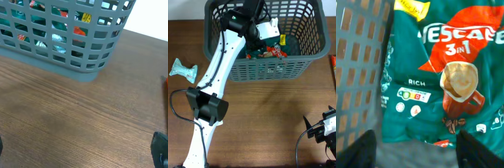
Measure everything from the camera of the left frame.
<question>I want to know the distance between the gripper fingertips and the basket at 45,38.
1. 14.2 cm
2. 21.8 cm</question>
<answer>2</answer>
